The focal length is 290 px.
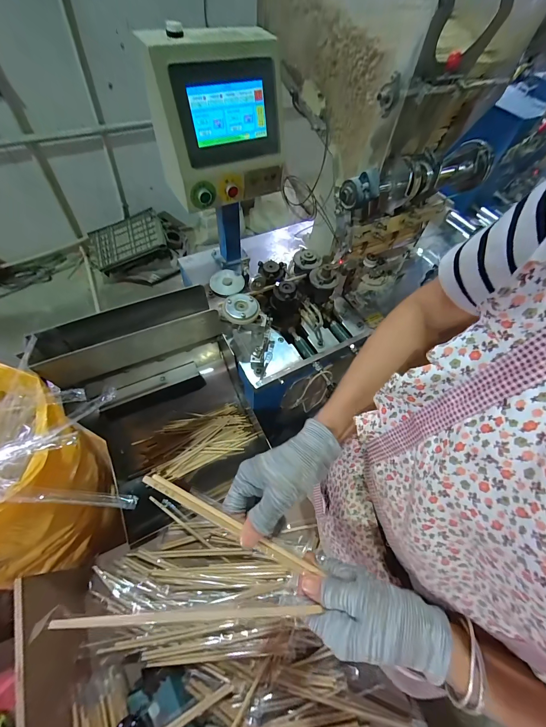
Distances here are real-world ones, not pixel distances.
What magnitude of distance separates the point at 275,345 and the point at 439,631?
0.561m

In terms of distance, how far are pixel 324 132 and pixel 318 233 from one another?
0.942ft

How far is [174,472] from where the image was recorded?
76.5cm

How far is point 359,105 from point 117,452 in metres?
0.987

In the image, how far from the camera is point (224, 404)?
0.865 m

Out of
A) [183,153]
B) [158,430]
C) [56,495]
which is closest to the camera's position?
[56,495]

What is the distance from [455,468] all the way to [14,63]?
184.1 centimetres

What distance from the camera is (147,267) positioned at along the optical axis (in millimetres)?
1623

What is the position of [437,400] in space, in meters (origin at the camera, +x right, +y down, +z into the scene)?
(0.121, 0.027, 0.212)

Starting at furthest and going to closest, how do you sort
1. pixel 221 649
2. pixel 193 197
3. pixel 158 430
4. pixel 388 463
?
pixel 158 430, pixel 193 197, pixel 221 649, pixel 388 463

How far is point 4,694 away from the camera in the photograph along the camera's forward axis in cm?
41.4

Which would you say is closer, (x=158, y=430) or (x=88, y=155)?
(x=158, y=430)

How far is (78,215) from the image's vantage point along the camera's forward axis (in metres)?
1.584

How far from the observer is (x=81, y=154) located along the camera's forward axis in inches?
55.01

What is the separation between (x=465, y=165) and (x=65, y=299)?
1.854 m

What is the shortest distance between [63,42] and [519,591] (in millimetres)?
1813

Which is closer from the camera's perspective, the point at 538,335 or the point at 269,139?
the point at 538,335

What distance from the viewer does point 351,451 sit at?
0.371 m

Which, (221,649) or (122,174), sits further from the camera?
(122,174)

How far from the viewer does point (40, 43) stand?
3.426 ft

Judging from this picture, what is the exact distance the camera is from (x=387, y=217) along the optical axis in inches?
26.57

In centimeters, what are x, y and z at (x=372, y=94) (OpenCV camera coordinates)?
(18.0, -49.0, 52.1)

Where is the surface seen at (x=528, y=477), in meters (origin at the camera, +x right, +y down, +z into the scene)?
(0.139, 0.062, 0.156)
